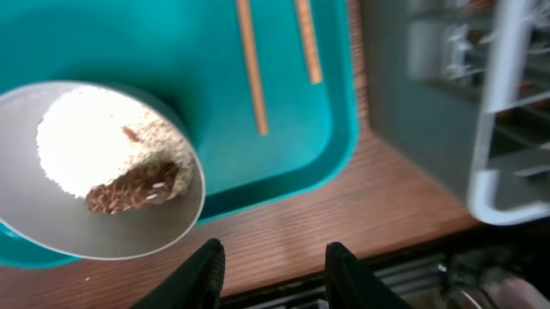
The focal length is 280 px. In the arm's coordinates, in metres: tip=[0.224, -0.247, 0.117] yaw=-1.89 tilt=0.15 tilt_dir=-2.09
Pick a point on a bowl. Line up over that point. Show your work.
Bowl: pixel (48, 215)
Where the gripper would land: (250, 124)
Error right in the image: about -0.135 m
Error up in the image: about -0.045 m
Image right, in the arm's axes = (cos(yaw), sin(yaw)) = (cos(-1.89), sin(-1.89)) = (-0.314, -0.949)
Image up, in the arm's axes = (-sin(yaw), cos(yaw)) = (0.949, -0.314)
Move = error right * image right + error up * image up = -0.135 * (-0.314, -0.949) + (-0.045) * (0.949, -0.314) = (0.000, 0.142) m
Goal = tip + move = (0.224, -0.247) + (0.000, 0.142) = (0.224, -0.105) m
Length of the move = sqrt(0.000^2 + 0.142^2) = 0.142 m
Lined up to begin with (within 0.02 m)? 0.142 >= 0.02, so no
